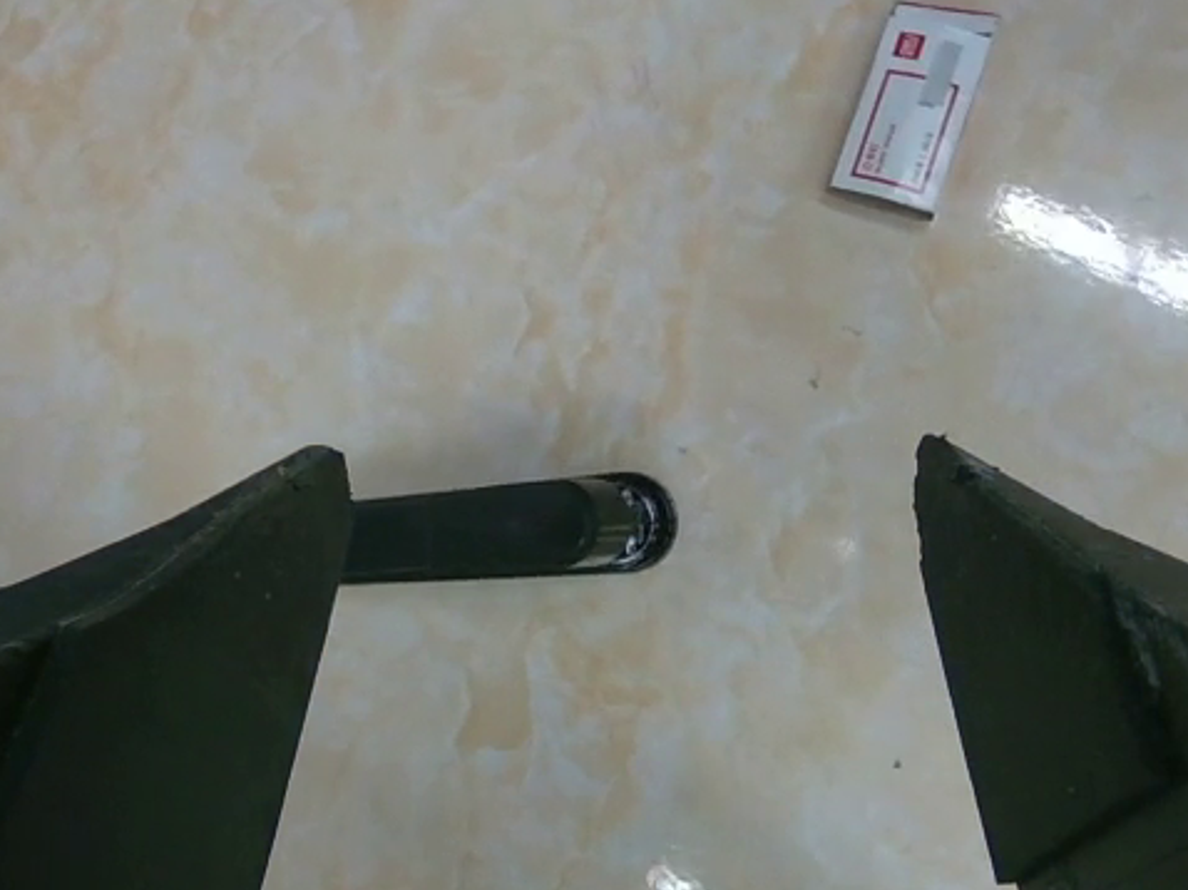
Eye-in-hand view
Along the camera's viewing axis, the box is 35 cm out.
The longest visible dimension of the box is 8 cm.
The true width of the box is 4 cm.
